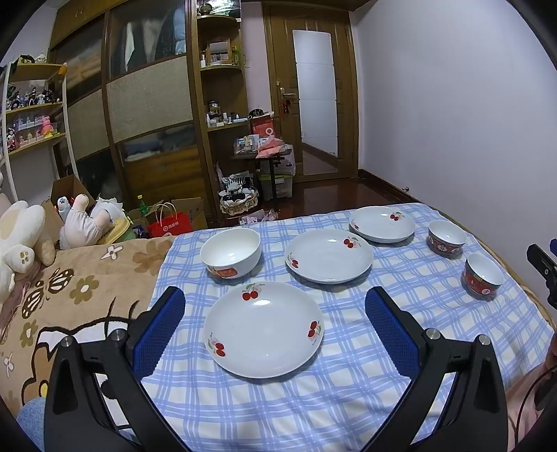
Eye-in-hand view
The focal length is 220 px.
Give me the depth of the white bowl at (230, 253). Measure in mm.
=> 493 millimeters
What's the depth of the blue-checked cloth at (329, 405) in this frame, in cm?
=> 19.7 centimeters
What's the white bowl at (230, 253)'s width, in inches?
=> 5.1 inches
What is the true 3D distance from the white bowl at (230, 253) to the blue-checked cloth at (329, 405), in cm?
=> 38.2 centimeters
